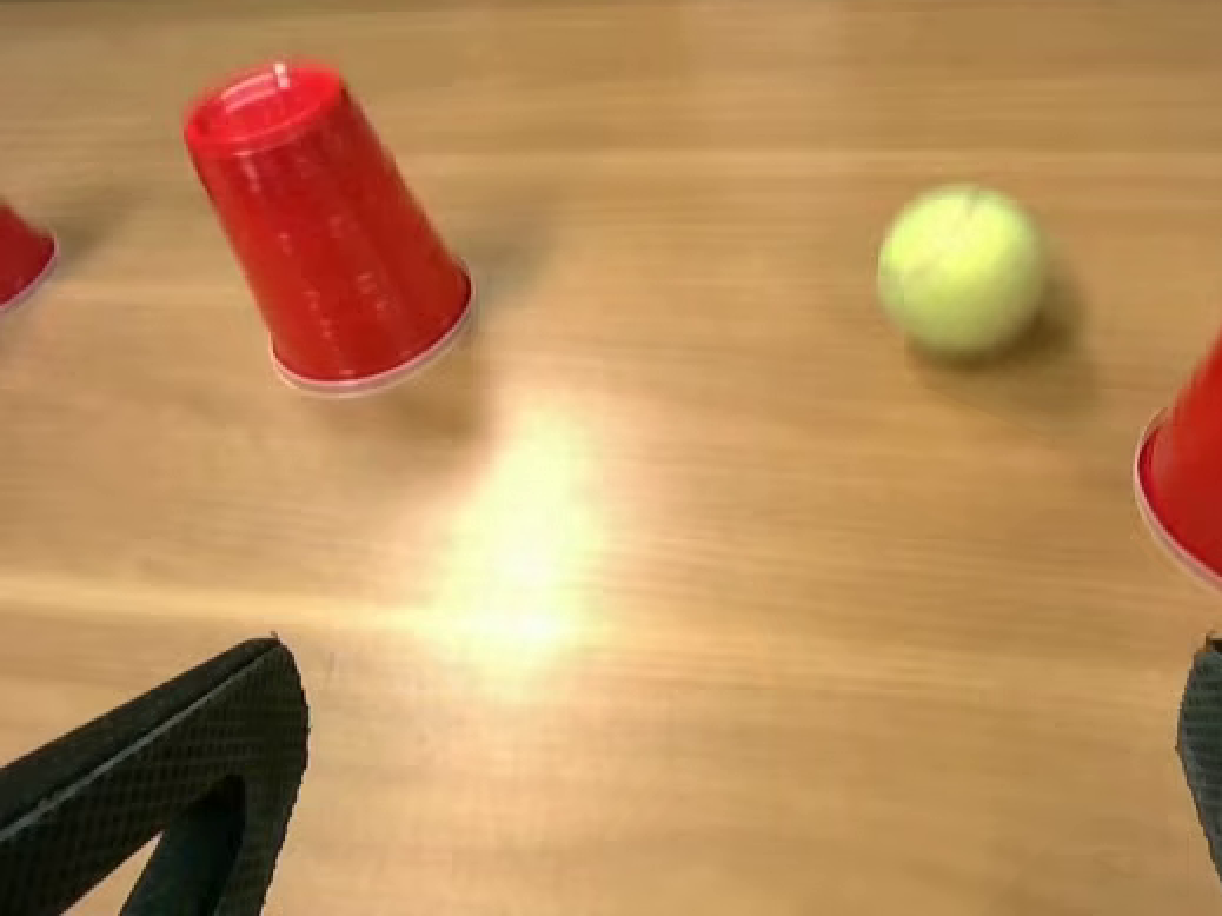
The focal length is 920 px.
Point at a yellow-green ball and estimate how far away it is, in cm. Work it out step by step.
Position in the image: (959, 257)
Opposite edges: (963, 187), (963, 356)
Apparent span = 356 - 187 = 169 px
Real span ≈ 6.6 cm
Depth = focal length × real span / apparent span = 920 × 6.6 / 169 = 35.9 cm
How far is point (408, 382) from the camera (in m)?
0.399
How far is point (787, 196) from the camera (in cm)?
46.3
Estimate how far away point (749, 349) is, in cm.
39.2
